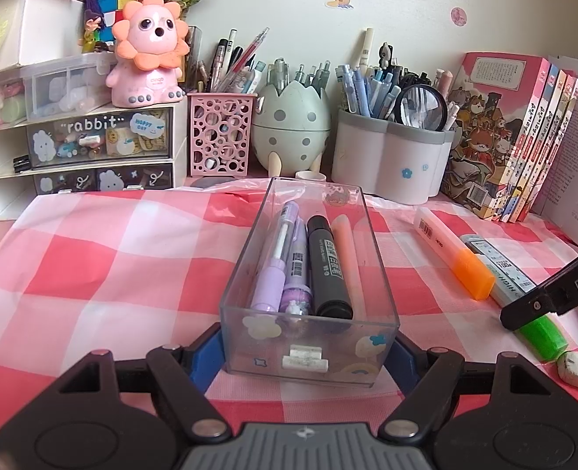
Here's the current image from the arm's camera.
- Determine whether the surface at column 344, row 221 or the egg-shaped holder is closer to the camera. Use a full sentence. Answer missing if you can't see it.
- Between the surface at column 344, row 221 and the egg-shaped holder, the lens is nearest to the surface at column 344, row 221.
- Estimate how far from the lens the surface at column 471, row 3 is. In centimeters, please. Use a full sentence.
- The z-distance from the camera to the surface at column 471, row 3 is 35.4 cm.
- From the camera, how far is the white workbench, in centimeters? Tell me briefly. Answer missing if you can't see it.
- missing
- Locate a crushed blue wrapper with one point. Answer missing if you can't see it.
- missing
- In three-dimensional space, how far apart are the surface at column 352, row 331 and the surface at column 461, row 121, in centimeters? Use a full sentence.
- From the surface at column 352, row 331 to the surface at column 461, row 121 it is 40.1 cm.
